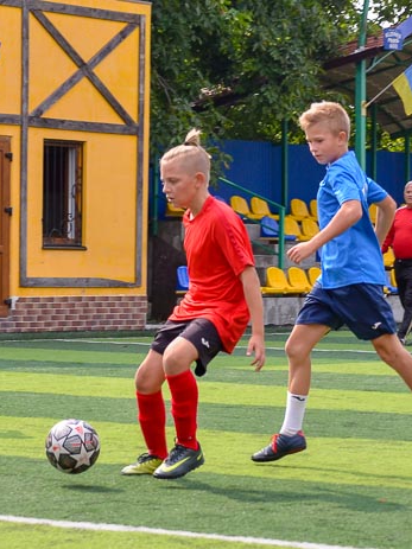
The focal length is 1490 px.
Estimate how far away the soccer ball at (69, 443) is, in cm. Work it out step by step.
Endpoints: (44, 446), (100, 446)
True size ≈ 27.3 cm
Size in the image = 100 - 44 = 56 px
Distance from the camera = focal length × true size / size in the image = 1490 × 27.3 / 56 = 726.4 cm
